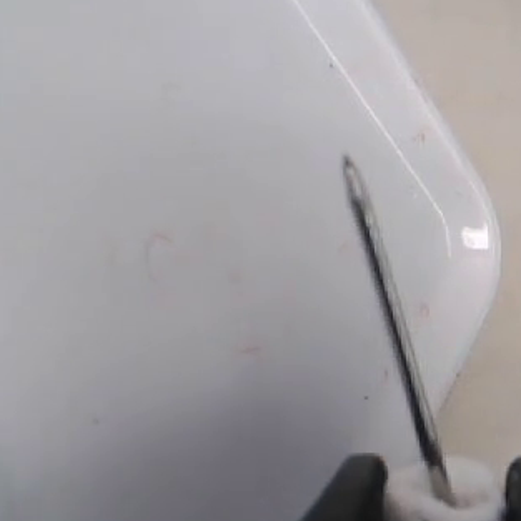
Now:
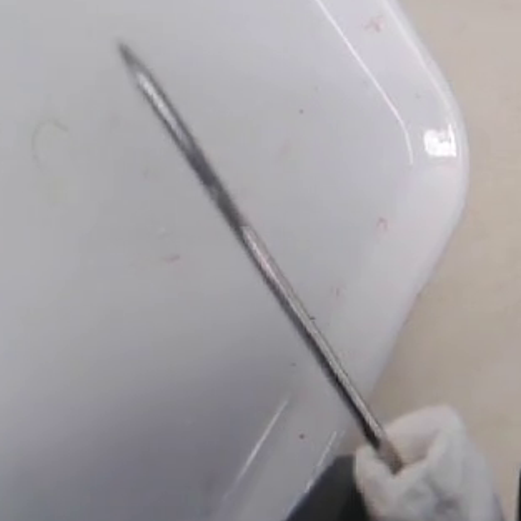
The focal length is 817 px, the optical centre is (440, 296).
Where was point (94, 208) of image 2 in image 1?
[195, 310]
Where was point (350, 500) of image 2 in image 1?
on the gripper
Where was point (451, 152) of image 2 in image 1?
[485, 244]
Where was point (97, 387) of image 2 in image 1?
[194, 465]
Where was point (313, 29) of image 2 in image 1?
[370, 142]
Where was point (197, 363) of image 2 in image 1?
[273, 442]
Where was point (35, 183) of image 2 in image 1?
[151, 291]
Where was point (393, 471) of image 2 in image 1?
moved
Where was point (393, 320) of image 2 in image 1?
[436, 397]
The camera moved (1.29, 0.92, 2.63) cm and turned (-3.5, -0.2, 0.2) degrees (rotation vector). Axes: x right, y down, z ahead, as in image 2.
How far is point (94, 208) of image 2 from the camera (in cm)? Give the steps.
Same point in image 1: (195, 310)
Lens distortion: small
With the camera's turn undone = (195, 310) rotated by (3.5, 0.2, -0.2) degrees = (198, 261)
Disparity in x = 198 - 94 = 104 px
Pixels from centre = 198 - 440 = -242 px
Depth = (focal length × move right - pixels from centre × move ahead) / disparity = (817 × 1.29 - (-242) × 2.63) / 104 = (1053.93 - (-636.46)) / 104 = 1690.39 / 104 = 16.3 cm
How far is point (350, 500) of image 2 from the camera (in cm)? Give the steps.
Same point in image 1: it moves with the camera, so can't triangulate
Depth by eye ≈ 10.0 cm
